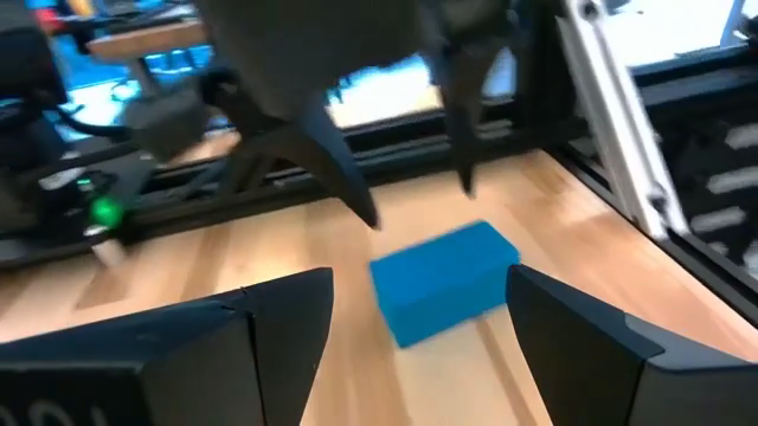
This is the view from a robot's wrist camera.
From the tips of the fingers, how far forward along the approach axis is the blue block? (Unit: metres) A rough figure will do.
About 0.04 meters
Verify: TCP axis passes within 0.01 meters of the blue block. Return a boolean.
False
